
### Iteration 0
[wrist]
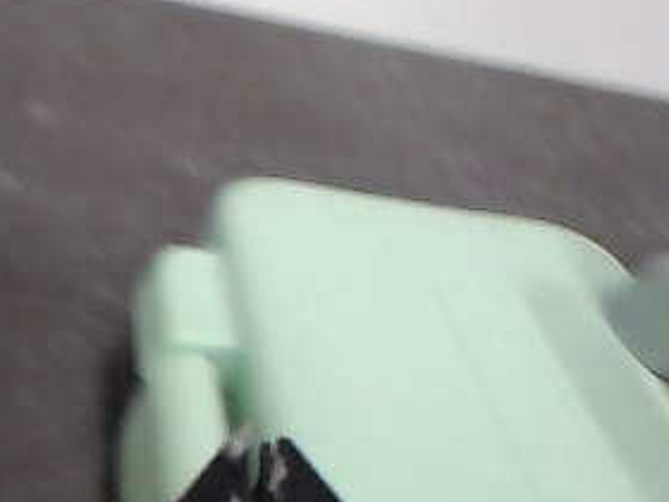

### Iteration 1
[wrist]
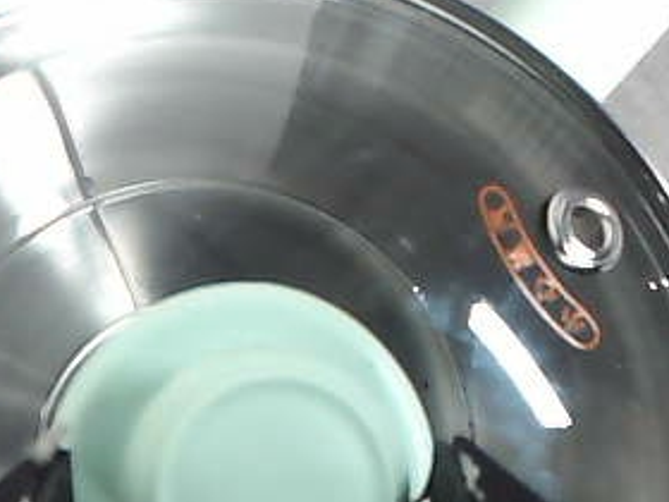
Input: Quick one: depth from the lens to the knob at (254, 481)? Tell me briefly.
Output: Estimated at 0.105 m.
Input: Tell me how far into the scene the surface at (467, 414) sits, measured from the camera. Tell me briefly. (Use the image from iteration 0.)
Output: Roughly 0.312 m.
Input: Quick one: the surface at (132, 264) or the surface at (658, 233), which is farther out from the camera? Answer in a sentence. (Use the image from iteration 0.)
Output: The more distant is the surface at (658, 233).
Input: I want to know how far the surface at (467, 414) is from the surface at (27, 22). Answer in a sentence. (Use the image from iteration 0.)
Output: It's about 0.418 m.
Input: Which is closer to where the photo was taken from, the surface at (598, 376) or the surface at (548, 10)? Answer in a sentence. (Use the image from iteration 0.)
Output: The surface at (598, 376) is closer.
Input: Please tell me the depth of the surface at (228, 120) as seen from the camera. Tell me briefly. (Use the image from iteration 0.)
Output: Maybe 0.604 m.
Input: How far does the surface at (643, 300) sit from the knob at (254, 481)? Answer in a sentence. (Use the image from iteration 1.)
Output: I get 0.082 m.
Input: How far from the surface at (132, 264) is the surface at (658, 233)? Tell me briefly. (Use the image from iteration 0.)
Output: Straight line: 0.345 m.
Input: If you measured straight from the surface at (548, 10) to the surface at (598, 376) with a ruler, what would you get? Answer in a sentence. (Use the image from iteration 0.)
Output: The distance is about 0.512 m.
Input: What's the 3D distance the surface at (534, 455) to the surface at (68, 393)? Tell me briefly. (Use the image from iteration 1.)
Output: Looks like 0.083 m.
